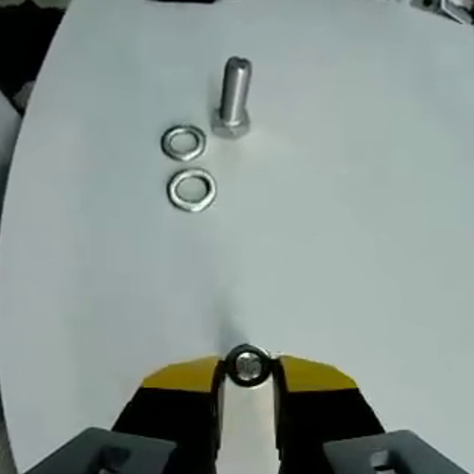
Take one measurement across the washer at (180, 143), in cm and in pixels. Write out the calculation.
Real size ≈ 3.5 cm
Endpoints: (161, 143), (205, 143)
Size in the image = 205 − 161 = 44 px
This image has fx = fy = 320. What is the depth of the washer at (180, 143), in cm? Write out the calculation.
Distance = focal length × real size / size in the image = 320 × 3.5 / 44 = 25.5 cm
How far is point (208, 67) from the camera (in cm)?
29.5
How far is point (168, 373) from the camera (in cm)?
9.2
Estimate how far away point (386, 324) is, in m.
0.20
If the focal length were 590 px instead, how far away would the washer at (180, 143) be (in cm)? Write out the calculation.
Distance = focal length × real size / size in the image = 590 × 3.5 / 44 = 46.9 cm
